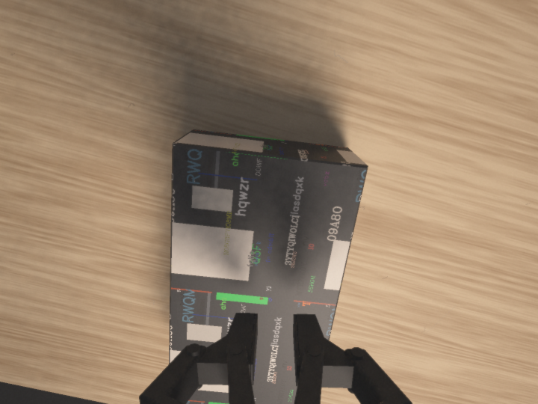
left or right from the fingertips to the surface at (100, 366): Left
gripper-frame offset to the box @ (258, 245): 0.3 in to the left, 1.1 in up, 0.6 in forward
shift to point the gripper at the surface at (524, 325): 6.2 in to the right, 1.9 in down
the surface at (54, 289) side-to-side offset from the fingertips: 5.3 in to the left
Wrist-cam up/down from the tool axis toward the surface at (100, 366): Down
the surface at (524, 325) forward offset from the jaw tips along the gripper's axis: 2.4 in
